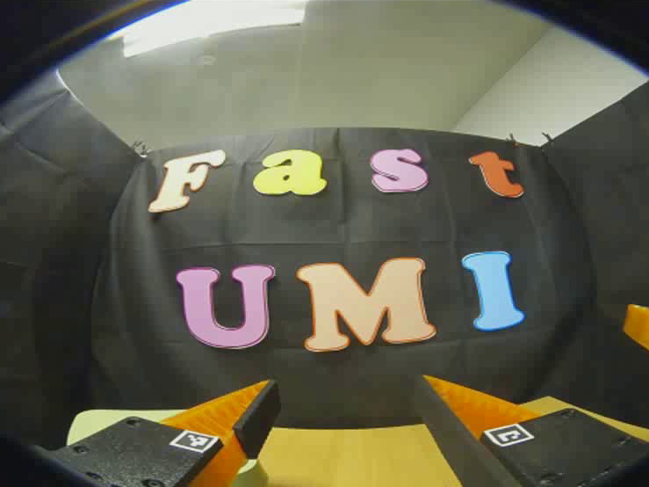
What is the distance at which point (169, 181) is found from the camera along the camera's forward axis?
96.7 centimetres

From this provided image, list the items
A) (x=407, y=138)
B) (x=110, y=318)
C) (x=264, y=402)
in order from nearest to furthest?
(x=264, y=402), (x=110, y=318), (x=407, y=138)

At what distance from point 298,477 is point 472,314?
0.67 metres

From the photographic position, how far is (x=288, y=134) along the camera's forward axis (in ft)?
3.53

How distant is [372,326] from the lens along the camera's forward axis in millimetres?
678

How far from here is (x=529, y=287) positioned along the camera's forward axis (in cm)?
65.9

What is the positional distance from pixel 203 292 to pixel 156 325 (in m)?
0.23

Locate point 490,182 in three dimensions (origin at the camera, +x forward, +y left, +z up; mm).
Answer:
(800, -553, 251)

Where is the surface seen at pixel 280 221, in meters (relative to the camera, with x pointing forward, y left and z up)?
(0.833, 0.133, 0.075)

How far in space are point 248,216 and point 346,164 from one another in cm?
39.0

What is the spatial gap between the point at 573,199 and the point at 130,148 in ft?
5.97

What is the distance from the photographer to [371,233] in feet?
2.59

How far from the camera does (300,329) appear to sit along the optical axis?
0.70m

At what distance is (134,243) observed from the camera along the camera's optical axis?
2.748ft

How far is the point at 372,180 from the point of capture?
34.90 inches

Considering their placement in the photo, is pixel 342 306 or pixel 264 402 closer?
pixel 264 402

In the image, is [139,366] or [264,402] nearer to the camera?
[264,402]

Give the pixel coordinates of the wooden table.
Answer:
(363, 479)
